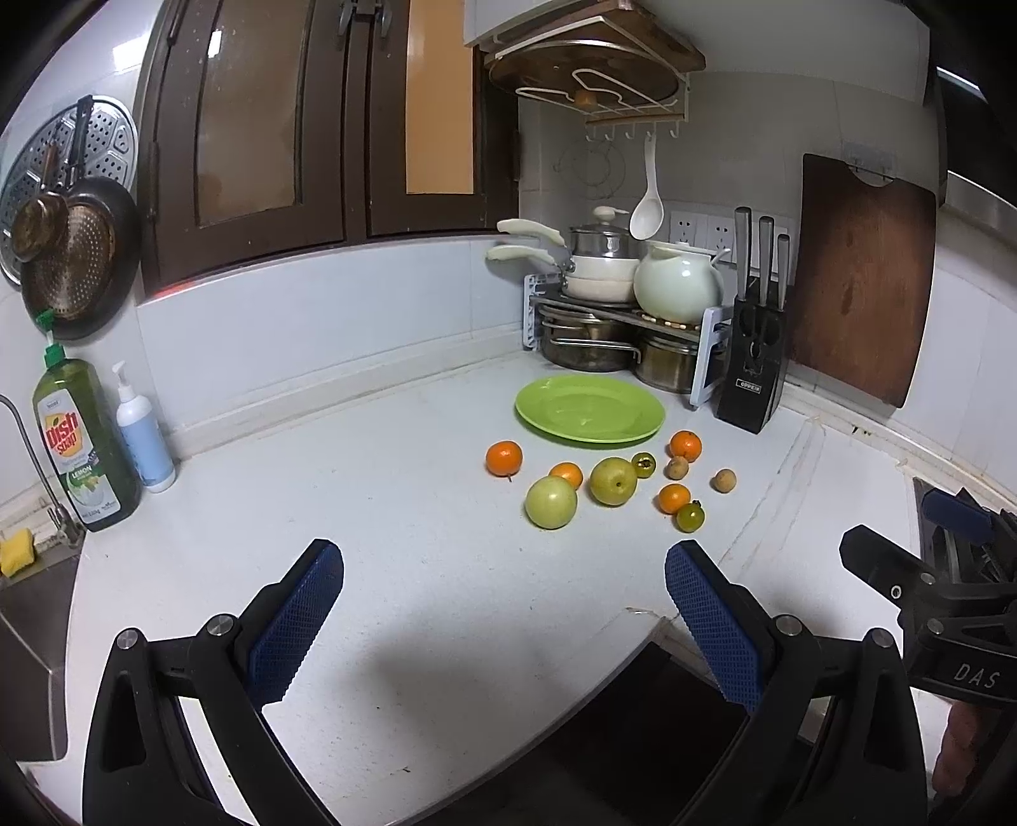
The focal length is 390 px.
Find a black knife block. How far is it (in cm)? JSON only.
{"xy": [757, 365], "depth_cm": 49.4}
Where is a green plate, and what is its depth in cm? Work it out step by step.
Pixel: (580, 408)
Edge pixels: (515, 401), (664, 416)
Apparent span = sqrt((664 - 515)^2 + (416 - 401)^2) = 150 px
True span ≈ 21.9 cm
Depth = focal length * true span / apparent span = 390 * 21.9 / 150 = 56.9 cm
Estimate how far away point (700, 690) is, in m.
0.236
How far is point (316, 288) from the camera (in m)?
0.533
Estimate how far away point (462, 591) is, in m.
0.301
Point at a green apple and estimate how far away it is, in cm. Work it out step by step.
Pixel: (612, 480)
Edge pixels: (613, 457), (613, 506)
Apparent span = 506 - 457 = 49 px
True span ≈ 4.9 cm
Depth = focal length * true span / apparent span = 390 * 4.9 / 49 = 39.0 cm
